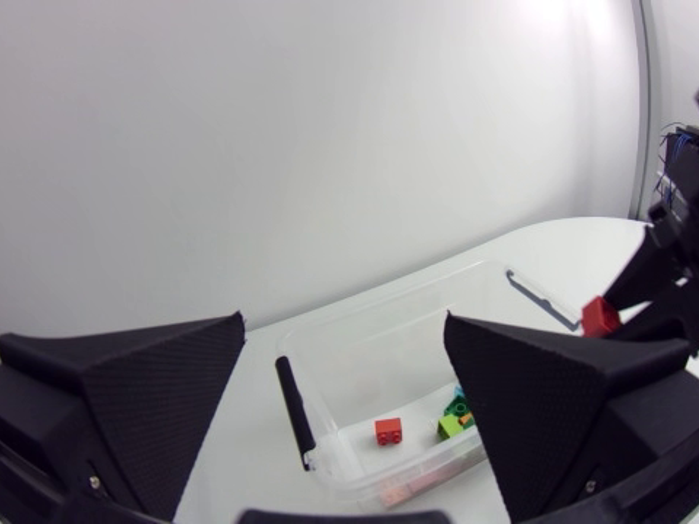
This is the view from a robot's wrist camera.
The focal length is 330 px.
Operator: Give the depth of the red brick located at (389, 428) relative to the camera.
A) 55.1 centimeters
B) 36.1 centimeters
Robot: B) 36.1 centimeters
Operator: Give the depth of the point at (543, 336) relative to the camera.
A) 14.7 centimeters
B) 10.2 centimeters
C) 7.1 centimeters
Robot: C) 7.1 centimeters
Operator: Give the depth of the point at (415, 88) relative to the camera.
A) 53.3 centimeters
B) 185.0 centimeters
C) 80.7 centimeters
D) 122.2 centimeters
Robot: A) 53.3 centimeters
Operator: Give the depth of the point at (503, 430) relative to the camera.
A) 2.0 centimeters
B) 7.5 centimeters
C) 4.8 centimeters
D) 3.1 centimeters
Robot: B) 7.5 centimeters
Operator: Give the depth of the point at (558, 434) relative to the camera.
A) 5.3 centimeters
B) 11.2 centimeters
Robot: A) 5.3 centimeters
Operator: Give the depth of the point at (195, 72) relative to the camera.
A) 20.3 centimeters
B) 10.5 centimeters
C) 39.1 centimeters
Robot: C) 39.1 centimeters
